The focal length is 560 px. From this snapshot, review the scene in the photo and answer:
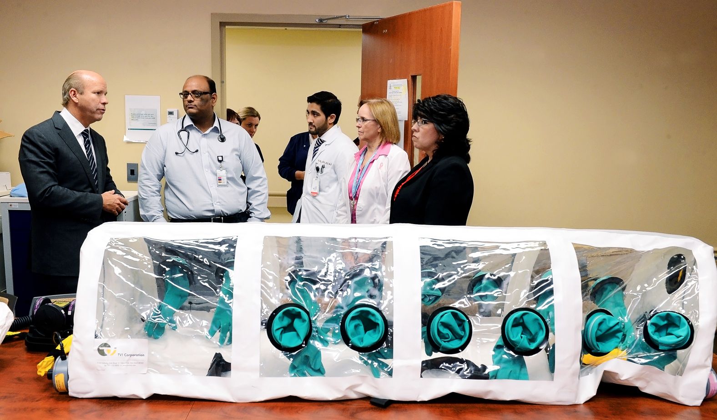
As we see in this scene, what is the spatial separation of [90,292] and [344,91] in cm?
512

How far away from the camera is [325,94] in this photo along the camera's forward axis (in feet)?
11.0

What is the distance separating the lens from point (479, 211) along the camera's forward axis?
4270 mm

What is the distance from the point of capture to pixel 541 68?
4.12 m

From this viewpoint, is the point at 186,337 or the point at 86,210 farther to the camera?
the point at 86,210

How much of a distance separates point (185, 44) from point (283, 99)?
2267 mm

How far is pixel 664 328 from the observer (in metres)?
1.44

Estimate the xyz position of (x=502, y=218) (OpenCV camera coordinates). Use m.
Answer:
(1.10, 0.07, 4.28)

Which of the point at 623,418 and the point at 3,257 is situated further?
the point at 3,257

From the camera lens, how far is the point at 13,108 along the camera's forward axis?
3990 mm

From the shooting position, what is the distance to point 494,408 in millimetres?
1358

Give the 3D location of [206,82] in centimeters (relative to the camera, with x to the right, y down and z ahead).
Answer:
(-76, -64, 279)

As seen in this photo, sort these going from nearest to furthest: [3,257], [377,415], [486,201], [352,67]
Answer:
[377,415]
[3,257]
[486,201]
[352,67]

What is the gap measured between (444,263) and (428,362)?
0.25 meters

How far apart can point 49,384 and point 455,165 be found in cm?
142

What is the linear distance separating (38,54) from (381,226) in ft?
11.7

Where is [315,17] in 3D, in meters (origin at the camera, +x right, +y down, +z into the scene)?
(-0.31, -1.39, 4.01)

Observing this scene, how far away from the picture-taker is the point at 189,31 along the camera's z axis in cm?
400

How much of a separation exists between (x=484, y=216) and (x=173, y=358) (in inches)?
128

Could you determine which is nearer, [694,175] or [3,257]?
[3,257]

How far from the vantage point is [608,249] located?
1481 millimetres

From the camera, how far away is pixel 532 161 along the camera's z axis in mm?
4207

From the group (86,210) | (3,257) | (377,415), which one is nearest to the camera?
(377,415)
